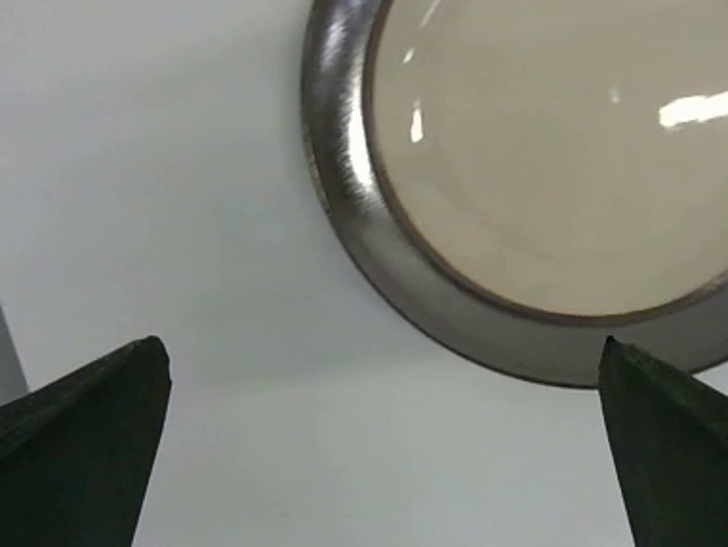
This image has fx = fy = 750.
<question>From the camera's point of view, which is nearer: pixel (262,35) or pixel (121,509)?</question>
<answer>pixel (121,509)</answer>
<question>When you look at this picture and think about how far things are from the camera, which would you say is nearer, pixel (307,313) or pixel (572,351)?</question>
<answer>pixel (572,351)</answer>
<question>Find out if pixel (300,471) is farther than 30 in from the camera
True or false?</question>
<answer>false</answer>
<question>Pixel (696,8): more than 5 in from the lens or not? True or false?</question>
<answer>true</answer>
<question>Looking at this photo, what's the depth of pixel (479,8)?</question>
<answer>11.7 in</answer>
